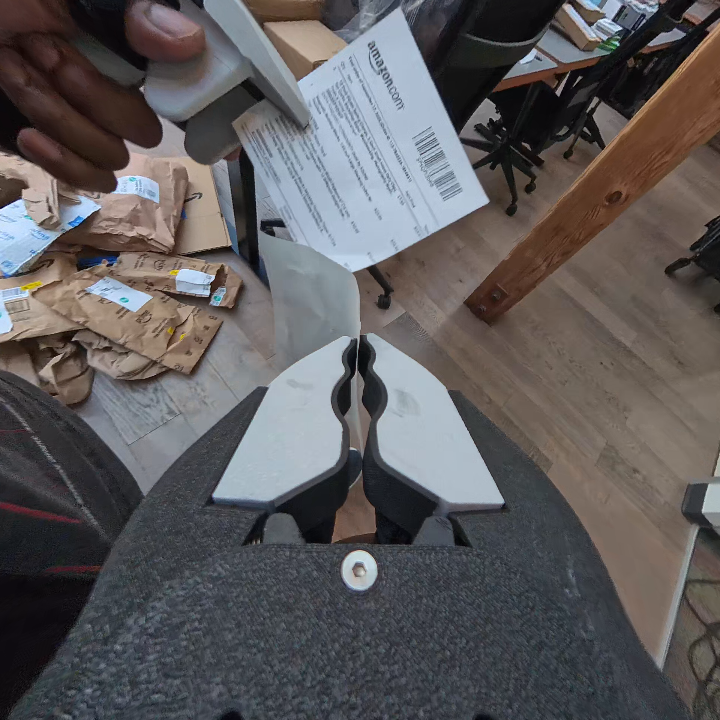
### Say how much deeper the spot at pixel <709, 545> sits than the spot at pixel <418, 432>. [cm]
122.6

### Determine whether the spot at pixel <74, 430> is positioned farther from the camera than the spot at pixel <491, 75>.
no

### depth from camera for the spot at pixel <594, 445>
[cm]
138.0

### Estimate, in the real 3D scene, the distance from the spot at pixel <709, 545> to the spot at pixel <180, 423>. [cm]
220.8

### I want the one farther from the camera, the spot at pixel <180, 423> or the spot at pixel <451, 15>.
spot at pixel <180, 423>

